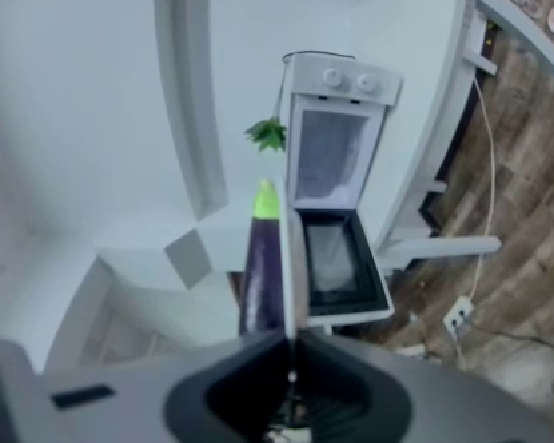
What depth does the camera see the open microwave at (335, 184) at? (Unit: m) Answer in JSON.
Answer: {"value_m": 0.665}
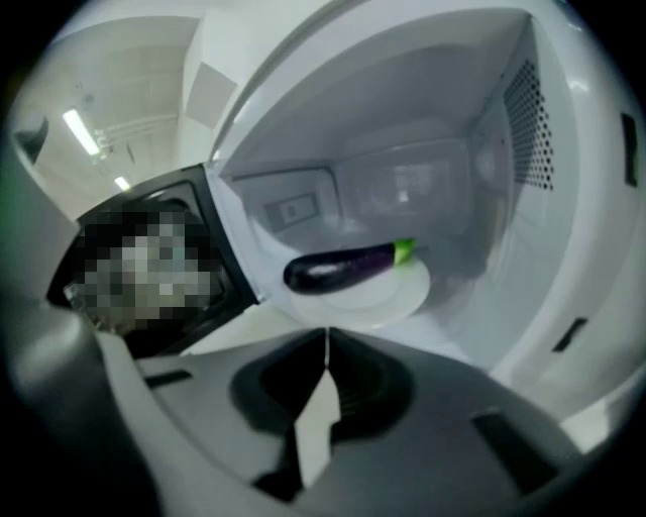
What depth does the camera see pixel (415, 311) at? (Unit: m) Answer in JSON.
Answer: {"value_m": 0.124}
